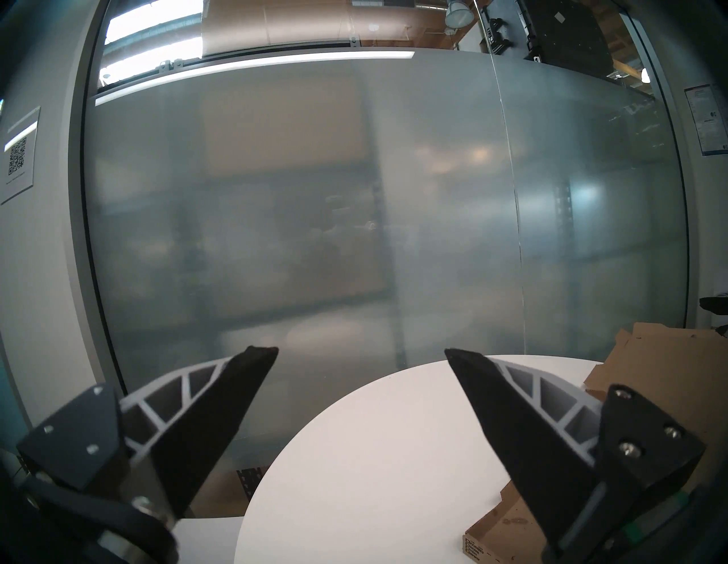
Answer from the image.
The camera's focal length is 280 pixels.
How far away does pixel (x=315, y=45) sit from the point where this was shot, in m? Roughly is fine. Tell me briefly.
Measured from the camera, pixel (x=315, y=45) is 0.80 m away.

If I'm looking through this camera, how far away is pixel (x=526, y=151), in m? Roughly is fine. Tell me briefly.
Along the camera's viewing axis, pixel (x=526, y=151) is 0.90 m out.

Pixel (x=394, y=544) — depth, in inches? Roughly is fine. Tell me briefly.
The z-distance from the camera to pixel (x=394, y=544) is 12 in.

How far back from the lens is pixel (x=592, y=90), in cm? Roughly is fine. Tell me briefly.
Pixel (x=592, y=90) is at a depth of 93 cm.

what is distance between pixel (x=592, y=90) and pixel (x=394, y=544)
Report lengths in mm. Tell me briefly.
Pixel (x=592, y=90) and pixel (x=394, y=544) are 1614 mm apart.

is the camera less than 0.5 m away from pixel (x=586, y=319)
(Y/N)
N

